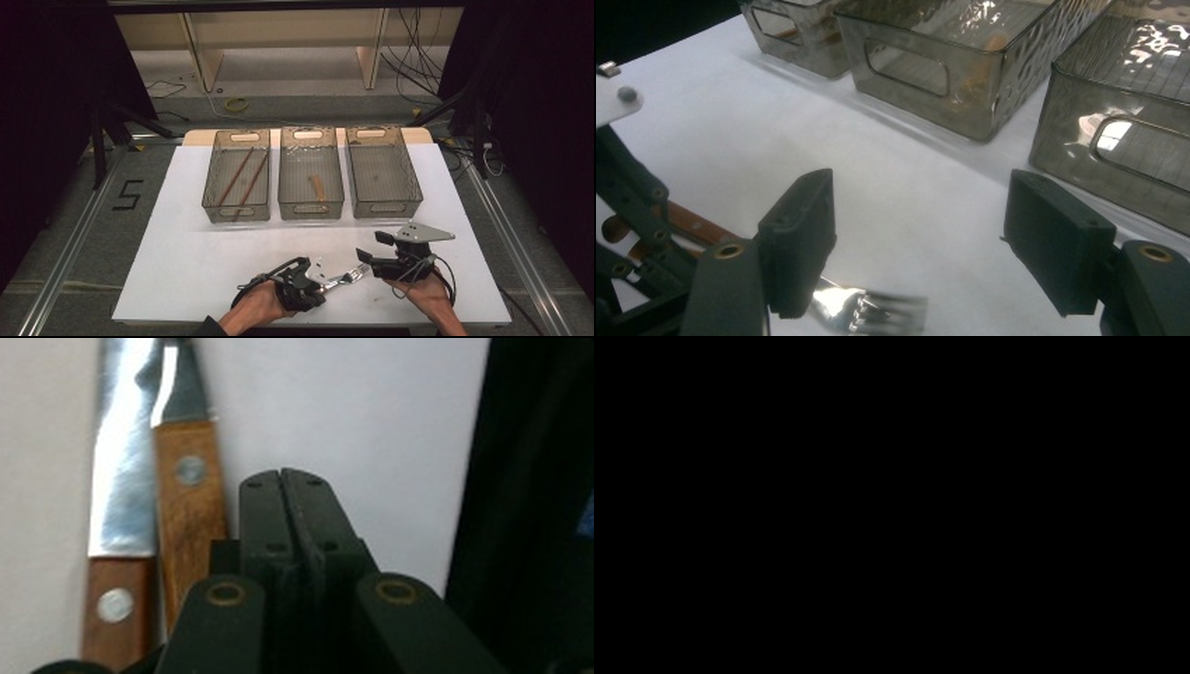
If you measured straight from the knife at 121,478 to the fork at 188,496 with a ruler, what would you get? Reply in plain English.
They're about 2 cm apart.
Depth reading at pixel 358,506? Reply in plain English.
It's roughly 12 cm from the lens.
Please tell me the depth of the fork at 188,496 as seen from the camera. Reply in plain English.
10 cm, roughly.
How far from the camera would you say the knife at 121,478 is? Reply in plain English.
Roughly 11 cm from the viewpoint.
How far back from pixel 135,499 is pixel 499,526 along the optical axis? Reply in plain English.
6 cm.
